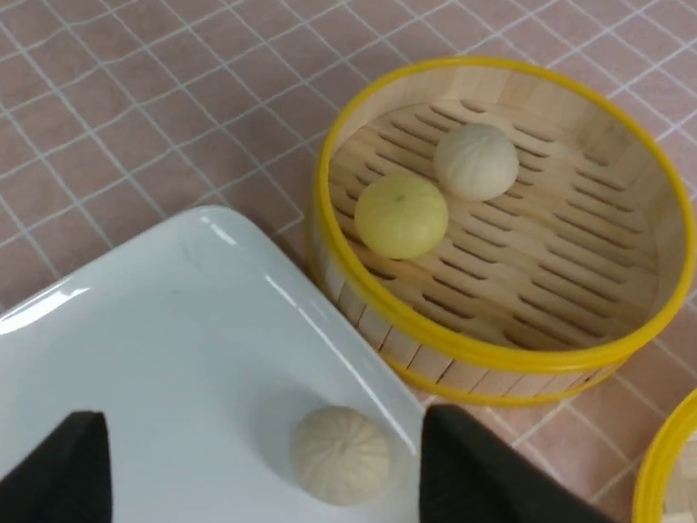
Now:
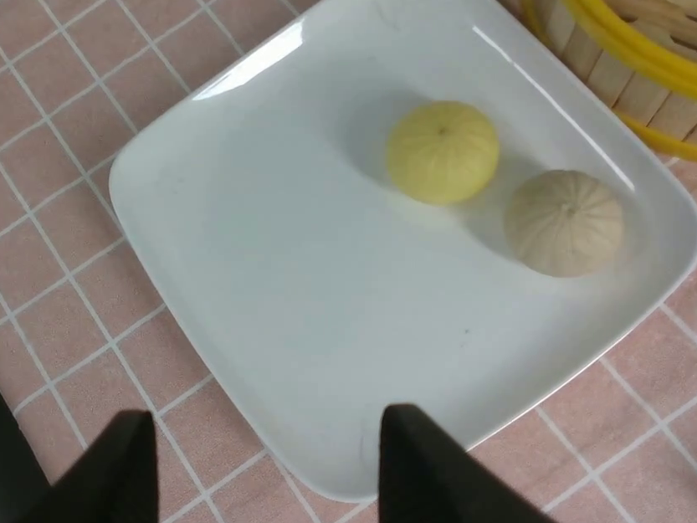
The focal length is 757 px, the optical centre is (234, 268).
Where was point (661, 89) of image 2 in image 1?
[413, 341]
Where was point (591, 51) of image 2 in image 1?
[358, 304]
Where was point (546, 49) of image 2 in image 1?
[326, 299]
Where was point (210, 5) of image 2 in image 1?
[30, 230]
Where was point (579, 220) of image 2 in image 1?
[349, 455]
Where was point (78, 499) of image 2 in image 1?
on the gripper
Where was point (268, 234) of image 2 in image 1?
hidden
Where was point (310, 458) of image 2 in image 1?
out of view
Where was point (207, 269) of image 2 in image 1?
hidden
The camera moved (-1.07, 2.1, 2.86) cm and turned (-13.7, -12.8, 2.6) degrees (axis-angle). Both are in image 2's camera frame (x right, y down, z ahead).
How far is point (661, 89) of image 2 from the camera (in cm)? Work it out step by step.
Match in image 1: (413, 341)
Lens distortion: small
Corrected for the turn = (413, 341) rotated by (13.7, 12.8, -2.6) degrees = (607, 144)
Disparity in y = 144 - 89 = 55 px
Pixels from centre = 144 - 268 = -124 px
Depth = (focal length * move down - pixels from centre * move ahead) / disparity = (757 * 2.1 - (-124) * 2.86) / 55 = (1589.7 - (-354.64)) / 55 = 1944.34 / 55 = 35.4 cm
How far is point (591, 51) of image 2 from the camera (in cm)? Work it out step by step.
Match in image 1: (358, 304)
Lens distortion: small
Corrected for the turn = (358, 304) rotated by (13.7, 12.8, -2.6) degrees = (544, 106)
Disparity in y = 106 - 51 = 55 px
Pixels from centre = 106 - 268 = -162 px
Depth = (focal length * move down - pixels from centre * move ahead) / disparity = (757 * 2.1 - (-162) * 2.86) / 55 = (1589.7 - (-463.32)) / 55 = 2053.02 / 55 = 37.3 cm
